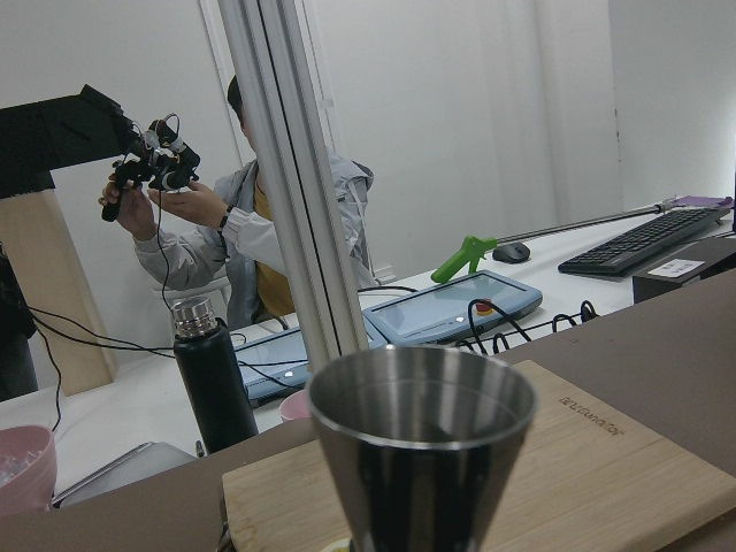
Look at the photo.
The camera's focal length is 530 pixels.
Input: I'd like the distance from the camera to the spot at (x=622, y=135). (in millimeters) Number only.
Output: 2120
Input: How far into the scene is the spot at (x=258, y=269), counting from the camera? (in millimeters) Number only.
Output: 1432
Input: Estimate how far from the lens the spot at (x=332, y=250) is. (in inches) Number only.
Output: 20.4
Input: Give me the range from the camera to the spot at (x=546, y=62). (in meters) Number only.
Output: 2.302
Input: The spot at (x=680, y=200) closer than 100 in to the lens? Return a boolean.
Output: True
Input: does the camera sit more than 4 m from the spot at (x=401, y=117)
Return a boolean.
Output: False
